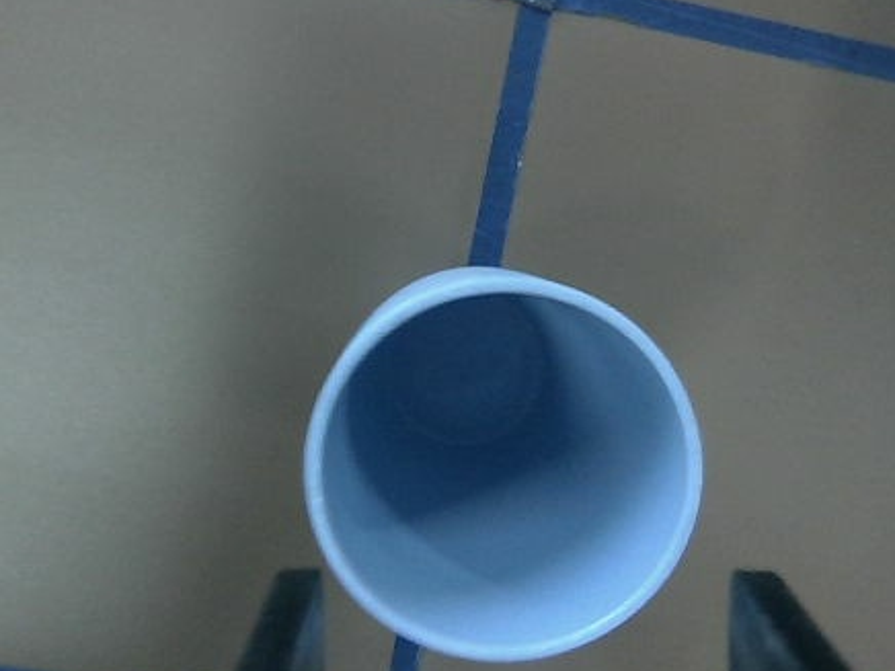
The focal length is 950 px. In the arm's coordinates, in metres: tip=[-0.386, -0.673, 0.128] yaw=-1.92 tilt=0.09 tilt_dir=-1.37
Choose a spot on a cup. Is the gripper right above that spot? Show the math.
Cup: at (506, 456)
Spot straight below the gripper: (461, 431)
Offset right in the image ≈ 0.012 m
Offset up in the image ≈ -0.004 m
Image right, in the arm's axes = (cos(yaw), sin(yaw)) = (cos(-1.92), sin(-1.92)) = (-0.342, -0.940)
Image up, in the arm's axes = (-sin(yaw), cos(yaw)) = (0.940, -0.342)
Move = offset right × image right + offset up × image up = 0.012 × (-0.342, -0.940) + (-0.004) × (0.940, -0.342) = (-0.008, -0.010) m
Goal = tip + move = (-0.386, -0.673) + (-0.008, -0.010) = (-0.394, -0.683) m
Distance to move = √((-0.008)² + (-0.010)²) = 0.013 m
Lined up (within 0.02 m)? 0.013 < 0.02, so yes
